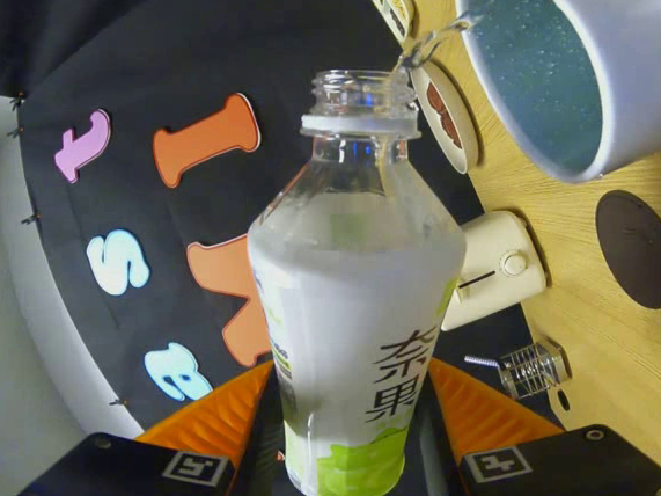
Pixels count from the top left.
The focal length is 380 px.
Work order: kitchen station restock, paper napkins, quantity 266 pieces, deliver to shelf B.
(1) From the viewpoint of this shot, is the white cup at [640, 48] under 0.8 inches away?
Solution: No.
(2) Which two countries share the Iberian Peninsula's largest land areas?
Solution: Spain and Portugal cover most of the Iberian Peninsula.
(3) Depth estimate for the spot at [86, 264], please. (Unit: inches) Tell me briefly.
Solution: The camera is 40 inches from the spot at [86, 264].
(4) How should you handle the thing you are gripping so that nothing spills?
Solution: Hold it firmly without squeezing too hard, and tilt it only slowly while its mouth is open.
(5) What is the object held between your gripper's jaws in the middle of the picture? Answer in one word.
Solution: Bottle
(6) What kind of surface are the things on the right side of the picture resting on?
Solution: They are on a light-coloured tabletop with a wood-grain look.
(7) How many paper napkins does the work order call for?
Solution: 266 pieces
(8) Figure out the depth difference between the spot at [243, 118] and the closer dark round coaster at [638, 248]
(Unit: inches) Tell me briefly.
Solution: It's 23 inches farther away.
